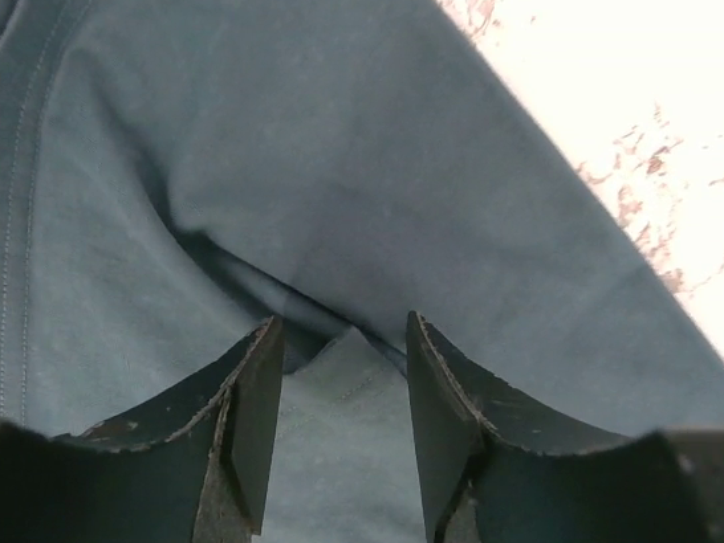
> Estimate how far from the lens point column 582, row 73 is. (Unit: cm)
Around 16.0 cm.
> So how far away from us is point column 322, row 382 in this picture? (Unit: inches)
That's 6.8 in.
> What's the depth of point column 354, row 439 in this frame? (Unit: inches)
Maybe 7.1 in.
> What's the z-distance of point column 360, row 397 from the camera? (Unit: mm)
Roughly 179 mm.
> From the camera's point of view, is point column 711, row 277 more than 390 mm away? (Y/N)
N.
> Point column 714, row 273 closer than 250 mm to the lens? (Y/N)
Y.
